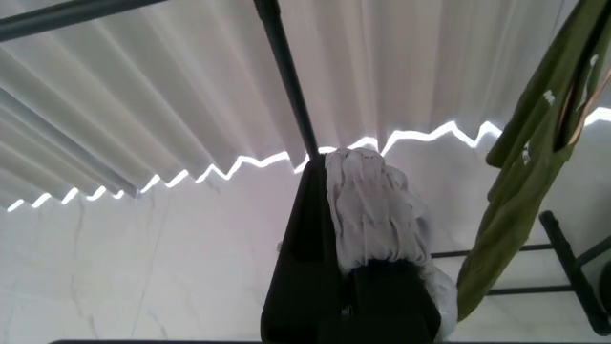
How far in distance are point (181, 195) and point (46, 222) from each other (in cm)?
86.3

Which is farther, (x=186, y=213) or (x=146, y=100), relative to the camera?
(x=186, y=213)

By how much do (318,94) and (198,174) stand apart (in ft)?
2.662

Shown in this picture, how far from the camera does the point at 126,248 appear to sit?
154.9 centimetres

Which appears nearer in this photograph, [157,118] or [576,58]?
[576,58]

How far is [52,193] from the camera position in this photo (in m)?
1.750

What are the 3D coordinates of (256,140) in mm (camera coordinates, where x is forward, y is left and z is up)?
(1481, 233, 152)

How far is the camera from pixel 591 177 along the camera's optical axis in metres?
1.208

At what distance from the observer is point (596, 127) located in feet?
4.376

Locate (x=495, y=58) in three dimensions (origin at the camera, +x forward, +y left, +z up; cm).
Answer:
(111.7, -69.2, 41.4)

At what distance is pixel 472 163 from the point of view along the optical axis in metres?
1.366

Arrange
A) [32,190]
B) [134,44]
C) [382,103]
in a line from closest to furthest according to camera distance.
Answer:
[134,44] → [382,103] → [32,190]

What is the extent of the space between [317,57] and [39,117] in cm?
114.6

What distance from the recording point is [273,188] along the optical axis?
152.8cm

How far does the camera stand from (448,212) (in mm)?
1264

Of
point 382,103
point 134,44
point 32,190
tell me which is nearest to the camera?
point 134,44

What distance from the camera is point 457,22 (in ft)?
3.291

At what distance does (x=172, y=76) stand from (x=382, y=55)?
775 mm

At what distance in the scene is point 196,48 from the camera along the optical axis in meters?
1.049

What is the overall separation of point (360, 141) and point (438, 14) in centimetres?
63.9

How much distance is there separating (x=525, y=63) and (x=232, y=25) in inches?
41.85

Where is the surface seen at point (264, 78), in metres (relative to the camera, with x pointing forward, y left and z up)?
(1.159, 0.151, 0.352)

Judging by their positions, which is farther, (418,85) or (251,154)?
(251,154)
